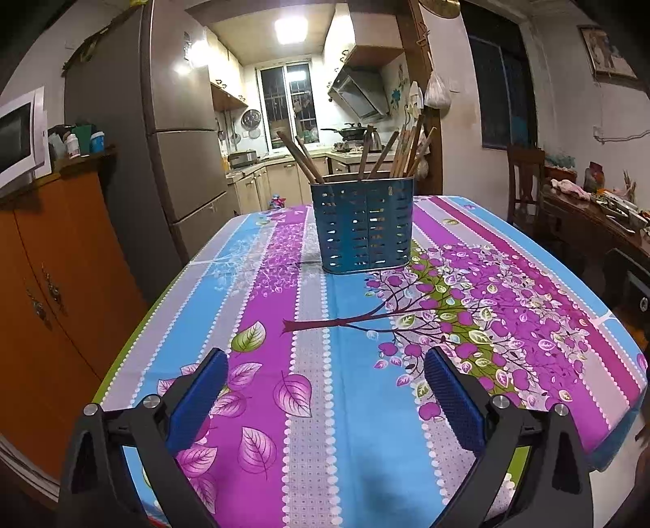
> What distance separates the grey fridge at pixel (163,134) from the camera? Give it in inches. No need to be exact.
~25 inches
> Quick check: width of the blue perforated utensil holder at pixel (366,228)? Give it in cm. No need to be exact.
~14 centimeters
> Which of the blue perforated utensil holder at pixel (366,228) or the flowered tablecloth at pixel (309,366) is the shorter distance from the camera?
the flowered tablecloth
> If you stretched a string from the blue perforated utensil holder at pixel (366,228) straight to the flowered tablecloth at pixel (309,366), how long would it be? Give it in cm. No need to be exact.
~21 centimeters
